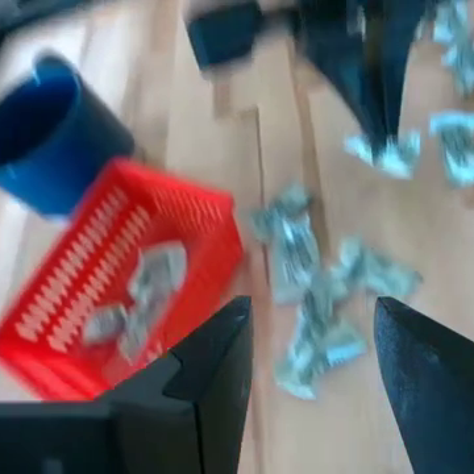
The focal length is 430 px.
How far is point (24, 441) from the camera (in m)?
0.035
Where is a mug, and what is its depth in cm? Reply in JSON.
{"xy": [66, 156], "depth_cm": 30.2}
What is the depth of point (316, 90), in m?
0.352
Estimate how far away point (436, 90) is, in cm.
31.4
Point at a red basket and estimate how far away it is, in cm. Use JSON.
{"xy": [145, 208], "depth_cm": 32.7}
